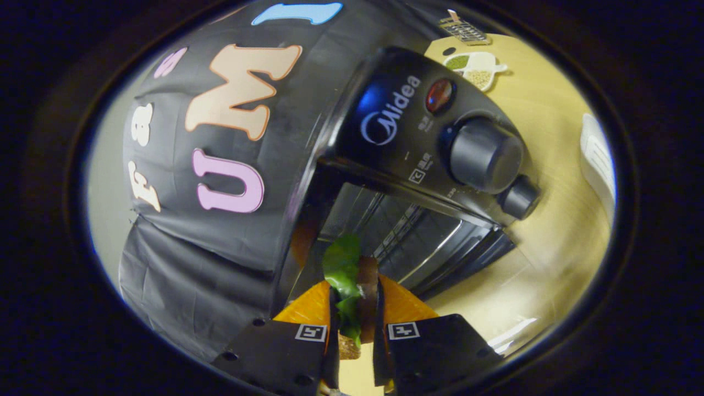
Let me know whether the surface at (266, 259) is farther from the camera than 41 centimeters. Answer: Yes
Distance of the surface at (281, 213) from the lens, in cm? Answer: It's roughly 72.0 centimeters from the lens.
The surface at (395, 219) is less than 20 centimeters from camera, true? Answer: No
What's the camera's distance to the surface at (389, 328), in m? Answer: Roughly 0.064 meters.
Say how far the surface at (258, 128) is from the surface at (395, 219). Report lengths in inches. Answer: 19.9 inches or so.
